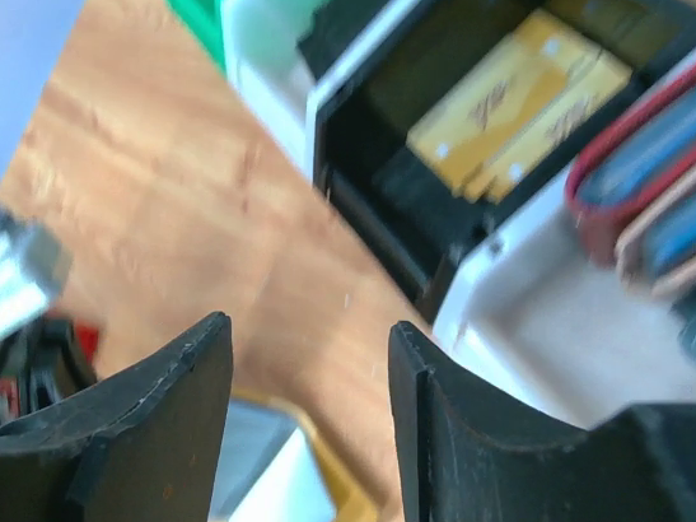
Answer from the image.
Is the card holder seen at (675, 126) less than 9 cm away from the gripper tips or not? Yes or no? No
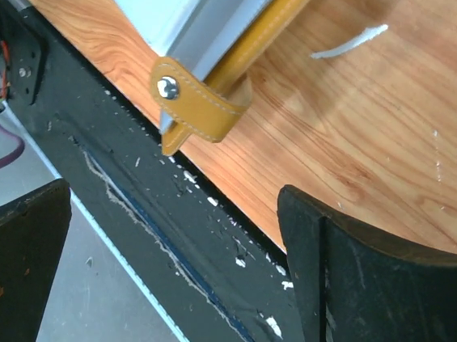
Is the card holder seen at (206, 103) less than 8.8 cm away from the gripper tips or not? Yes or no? Yes
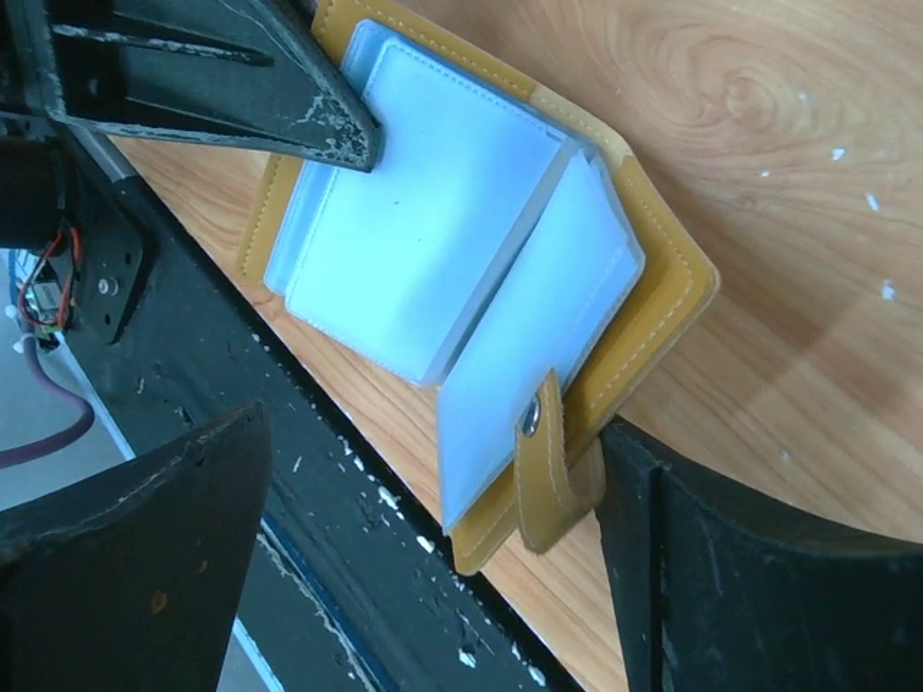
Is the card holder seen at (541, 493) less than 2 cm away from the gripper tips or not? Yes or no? No
